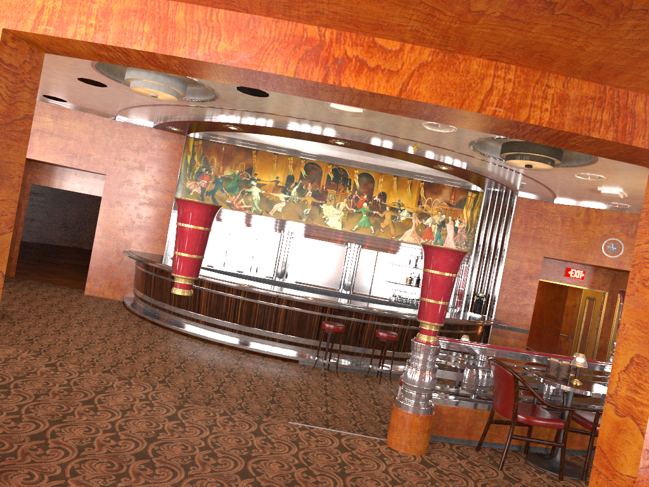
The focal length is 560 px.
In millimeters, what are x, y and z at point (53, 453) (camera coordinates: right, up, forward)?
(-1563, -1164, 3242)

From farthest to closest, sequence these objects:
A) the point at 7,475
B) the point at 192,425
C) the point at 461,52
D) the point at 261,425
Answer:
the point at 261,425 > the point at 192,425 > the point at 7,475 > the point at 461,52

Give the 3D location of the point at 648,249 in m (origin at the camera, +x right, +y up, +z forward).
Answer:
(1.35, 0.01, 2.34)

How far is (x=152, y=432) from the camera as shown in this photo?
382 cm

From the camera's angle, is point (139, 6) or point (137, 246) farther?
point (137, 246)

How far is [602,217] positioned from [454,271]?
8.00m

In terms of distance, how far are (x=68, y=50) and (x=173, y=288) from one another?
245 centimetres

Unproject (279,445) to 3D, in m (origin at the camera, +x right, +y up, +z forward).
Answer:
(-0.32, -1.39, 4.02)

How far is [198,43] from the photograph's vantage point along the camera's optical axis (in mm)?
2072

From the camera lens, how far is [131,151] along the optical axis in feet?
37.1

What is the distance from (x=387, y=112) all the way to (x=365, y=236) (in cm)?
933

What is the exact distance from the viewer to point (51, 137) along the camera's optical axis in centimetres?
1080

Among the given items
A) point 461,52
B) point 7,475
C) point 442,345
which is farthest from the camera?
point 442,345

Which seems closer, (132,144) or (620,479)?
(620,479)

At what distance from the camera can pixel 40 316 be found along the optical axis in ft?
28.2

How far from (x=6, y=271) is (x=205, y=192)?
4414 millimetres

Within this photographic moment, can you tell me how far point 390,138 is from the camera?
838cm

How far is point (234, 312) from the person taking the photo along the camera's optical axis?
8919 mm

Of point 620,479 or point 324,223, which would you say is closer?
point 620,479

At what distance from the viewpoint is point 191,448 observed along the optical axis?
12.1ft

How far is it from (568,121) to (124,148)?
10.6 meters

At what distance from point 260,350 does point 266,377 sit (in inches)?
49.5

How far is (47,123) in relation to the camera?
10.7 metres
